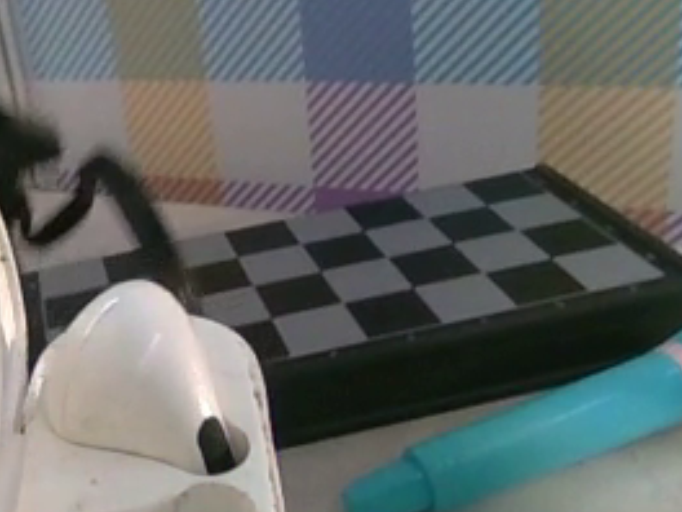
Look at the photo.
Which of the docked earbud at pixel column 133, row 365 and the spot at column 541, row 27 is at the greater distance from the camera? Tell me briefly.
The spot at column 541, row 27 is more distant.
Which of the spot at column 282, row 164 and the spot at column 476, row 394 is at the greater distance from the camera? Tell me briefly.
The spot at column 282, row 164 is more distant.
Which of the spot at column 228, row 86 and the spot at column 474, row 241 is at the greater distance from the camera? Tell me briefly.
The spot at column 228, row 86 is more distant.
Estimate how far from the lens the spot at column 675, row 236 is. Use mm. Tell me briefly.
763 millimetres, roughly.
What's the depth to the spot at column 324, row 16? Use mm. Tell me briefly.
About 780 millimetres.
